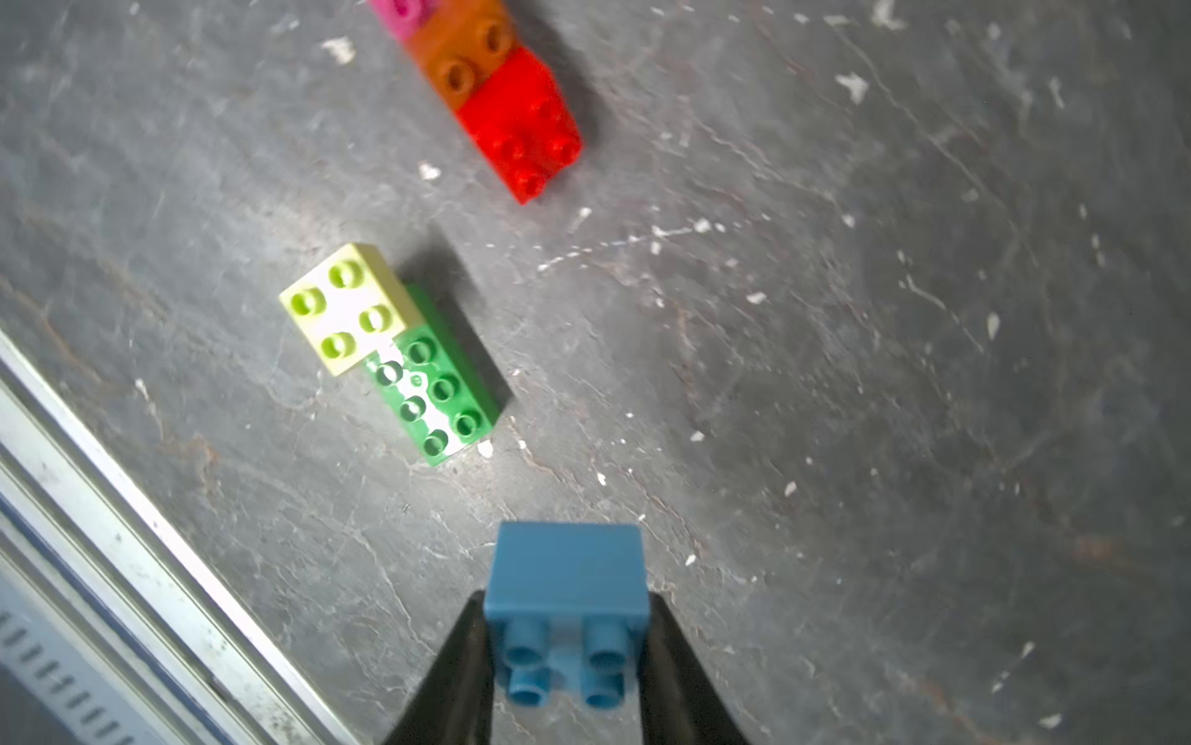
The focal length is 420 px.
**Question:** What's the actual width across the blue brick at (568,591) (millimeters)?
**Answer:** The blue brick at (568,591) is approximately 31 mm in width.

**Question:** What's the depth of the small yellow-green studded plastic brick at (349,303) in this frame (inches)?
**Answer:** The small yellow-green studded plastic brick at (349,303) lies at roughly 6 in from the camera.

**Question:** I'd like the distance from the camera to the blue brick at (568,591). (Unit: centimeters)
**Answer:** The estimated depth of the blue brick at (568,591) from the camera is 8 cm.

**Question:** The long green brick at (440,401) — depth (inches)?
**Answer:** The long green brick at (440,401) appears at a camera distance of 7 in.

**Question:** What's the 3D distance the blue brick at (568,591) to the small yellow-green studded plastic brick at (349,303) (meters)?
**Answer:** Going straight from the blue brick at (568,591) to the small yellow-green studded plastic brick at (349,303) covers 0.12 m.

